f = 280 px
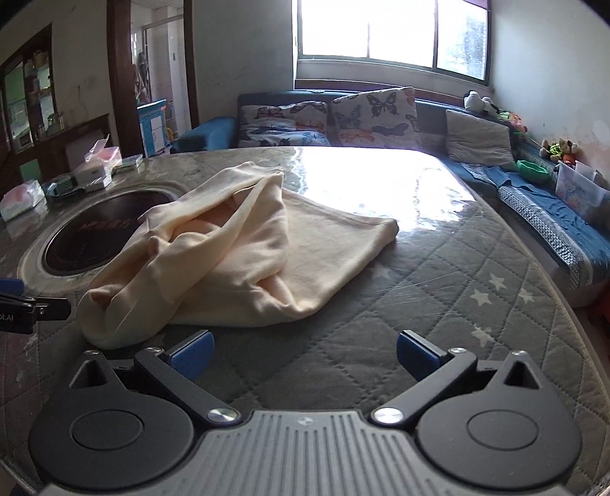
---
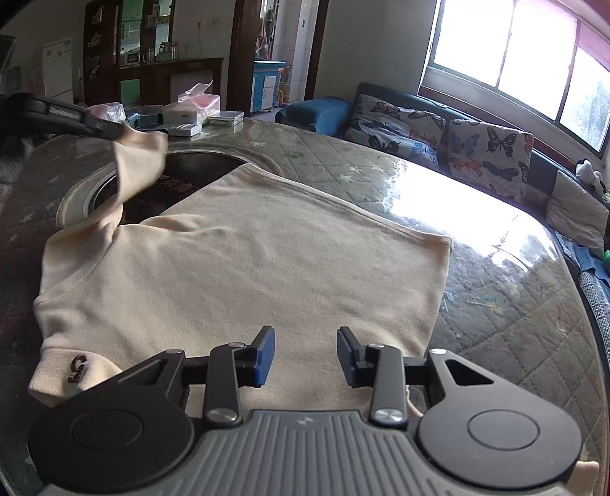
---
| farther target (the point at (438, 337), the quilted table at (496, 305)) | The quilted table at (496, 305) |
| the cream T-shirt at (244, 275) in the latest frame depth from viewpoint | 22.4cm |
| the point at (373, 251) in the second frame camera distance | 26.9cm |
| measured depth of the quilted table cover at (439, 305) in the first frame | 22.6cm |
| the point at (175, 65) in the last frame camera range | 168.2cm |
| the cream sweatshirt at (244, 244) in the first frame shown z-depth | 25.3cm |
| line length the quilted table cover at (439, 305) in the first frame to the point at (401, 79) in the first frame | 284.1cm |
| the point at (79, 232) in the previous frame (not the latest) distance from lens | 34.3cm |
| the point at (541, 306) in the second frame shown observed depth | 25.1cm |
